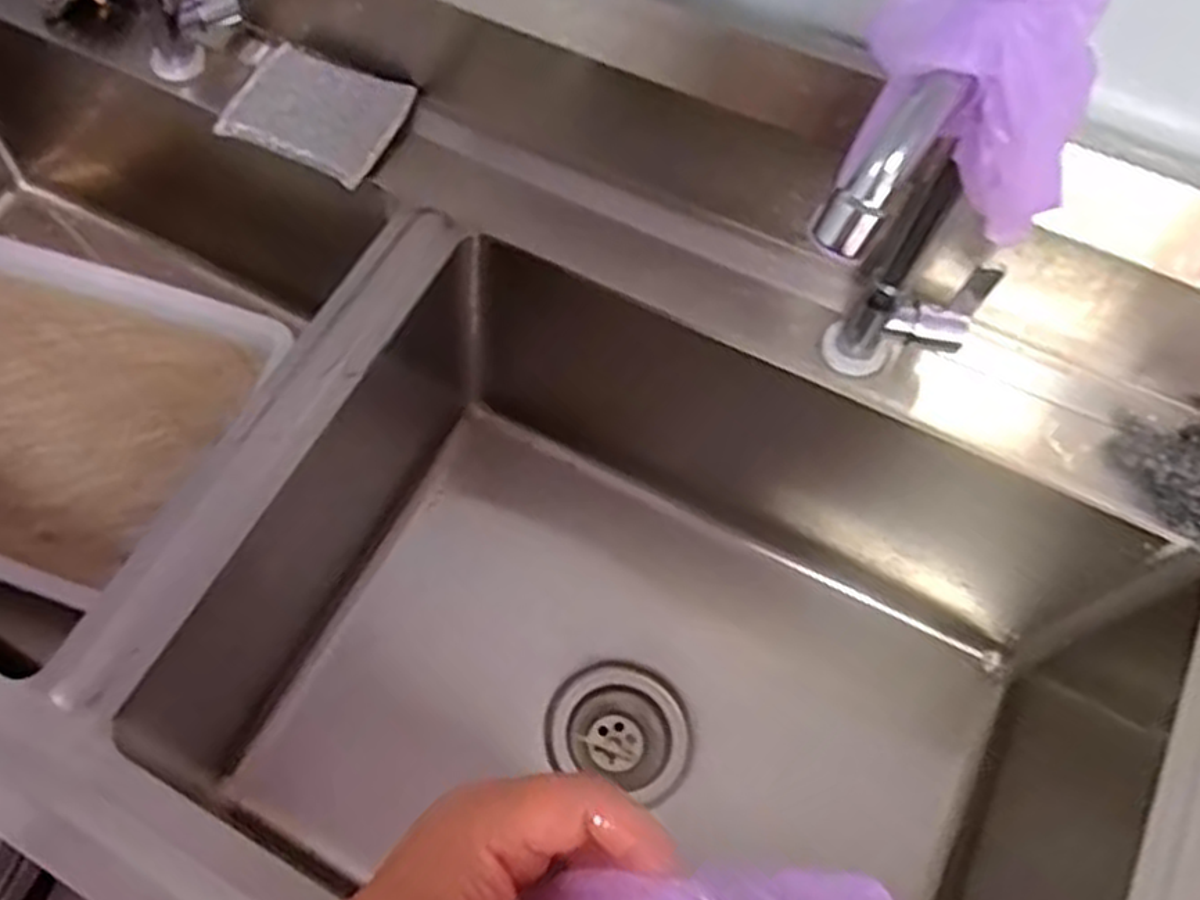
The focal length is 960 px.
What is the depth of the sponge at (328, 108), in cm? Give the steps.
Edges: (244, 82), (391, 143)
Actual size ~ 11.5 cm
Size in the image = sqrt((391 - 244)**2 + (143 - 82)**2) = 159 px
Distance = focal length * actual size / size in the image = 960 * 11.5 / 159 = 69.4 cm
